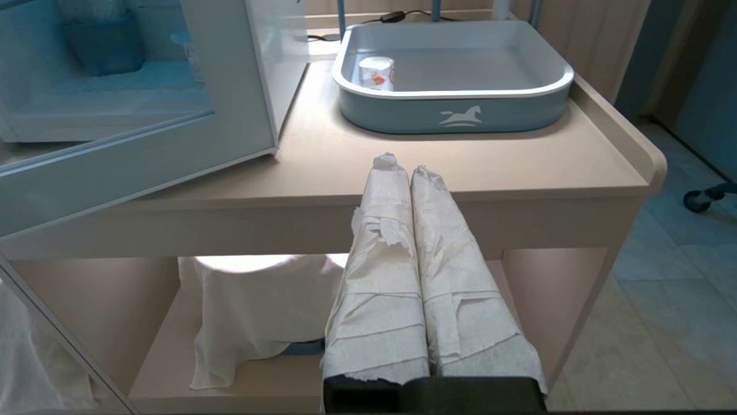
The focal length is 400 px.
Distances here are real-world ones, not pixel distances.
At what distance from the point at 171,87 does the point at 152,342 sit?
0.58 meters

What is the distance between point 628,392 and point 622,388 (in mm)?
17

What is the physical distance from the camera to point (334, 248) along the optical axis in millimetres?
519

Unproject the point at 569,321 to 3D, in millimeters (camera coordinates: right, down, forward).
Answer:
(326, 184, 652)

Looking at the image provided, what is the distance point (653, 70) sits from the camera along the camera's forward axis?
6.517 ft

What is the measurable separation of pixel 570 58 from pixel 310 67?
27.10 inches

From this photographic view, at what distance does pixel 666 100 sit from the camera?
2083mm

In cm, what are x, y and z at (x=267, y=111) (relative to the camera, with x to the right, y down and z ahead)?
(-11.6, -11.1, 47.7)

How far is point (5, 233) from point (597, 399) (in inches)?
52.32

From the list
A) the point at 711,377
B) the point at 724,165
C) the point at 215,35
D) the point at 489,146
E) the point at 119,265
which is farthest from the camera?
the point at 724,165

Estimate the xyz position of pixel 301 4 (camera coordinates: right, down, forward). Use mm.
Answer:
(-113, -346, 701)

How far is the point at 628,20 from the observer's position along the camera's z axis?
3.155 ft

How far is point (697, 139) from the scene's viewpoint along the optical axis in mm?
1891

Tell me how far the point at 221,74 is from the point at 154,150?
111 millimetres

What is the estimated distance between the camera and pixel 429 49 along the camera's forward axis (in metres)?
0.80

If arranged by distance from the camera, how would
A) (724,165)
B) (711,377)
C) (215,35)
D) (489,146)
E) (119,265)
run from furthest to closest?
(724,165), (711,377), (119,265), (489,146), (215,35)

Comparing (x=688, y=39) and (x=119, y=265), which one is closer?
(x=119, y=265)

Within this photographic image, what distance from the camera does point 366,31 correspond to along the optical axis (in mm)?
789

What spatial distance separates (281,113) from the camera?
1.809 ft

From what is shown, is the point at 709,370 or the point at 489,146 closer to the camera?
the point at 489,146

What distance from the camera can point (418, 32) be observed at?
2.578ft

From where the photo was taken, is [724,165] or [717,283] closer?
[717,283]

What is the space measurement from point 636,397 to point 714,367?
28.2 centimetres
